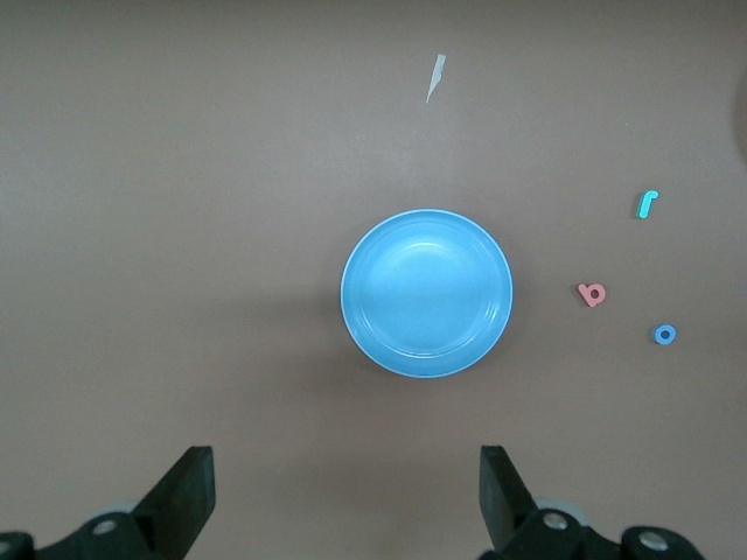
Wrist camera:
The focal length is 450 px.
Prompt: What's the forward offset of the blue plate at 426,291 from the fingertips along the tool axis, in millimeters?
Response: 379 millimeters

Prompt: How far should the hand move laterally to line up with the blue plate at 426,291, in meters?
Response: right by 0.069 meters

